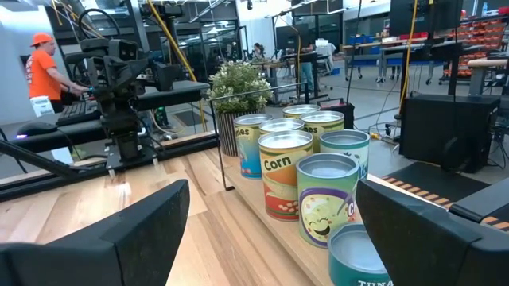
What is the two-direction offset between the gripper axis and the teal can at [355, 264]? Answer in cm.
7.8 centimeters right / 12.0 centimeters down
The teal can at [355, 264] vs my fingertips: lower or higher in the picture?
lower
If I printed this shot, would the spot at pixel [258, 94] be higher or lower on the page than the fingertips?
higher
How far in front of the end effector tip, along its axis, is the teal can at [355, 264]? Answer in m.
0.075 meters
